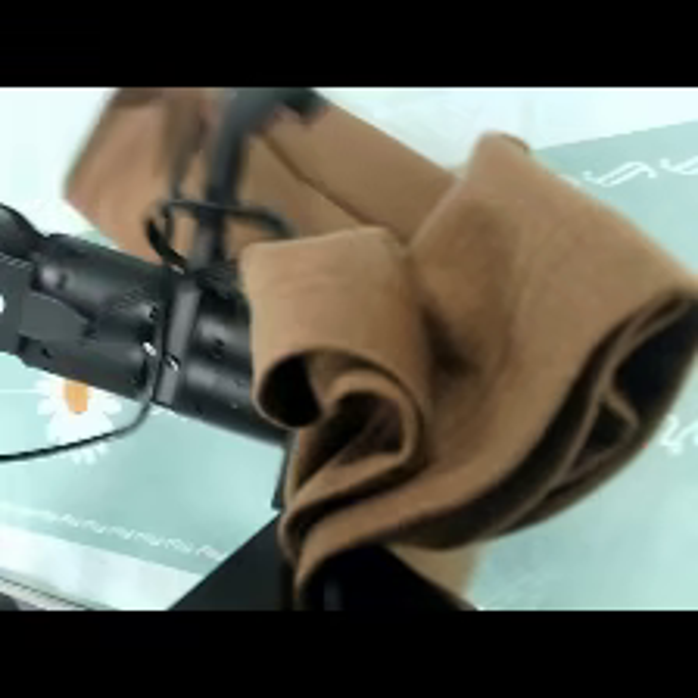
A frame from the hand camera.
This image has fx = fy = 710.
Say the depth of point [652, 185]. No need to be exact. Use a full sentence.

The depth of point [652, 185] is 337 mm.

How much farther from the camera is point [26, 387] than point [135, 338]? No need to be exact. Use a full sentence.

Compared with point [135, 338], point [26, 387] is farther from the lens by 337 mm.

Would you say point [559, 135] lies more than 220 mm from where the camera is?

Yes

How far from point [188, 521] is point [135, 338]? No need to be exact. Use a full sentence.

The estimated distance from point [188, 521] to point [135, 338] is 263 mm.

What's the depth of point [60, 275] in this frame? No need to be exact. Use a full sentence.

Point [60, 275] is at a depth of 293 mm.

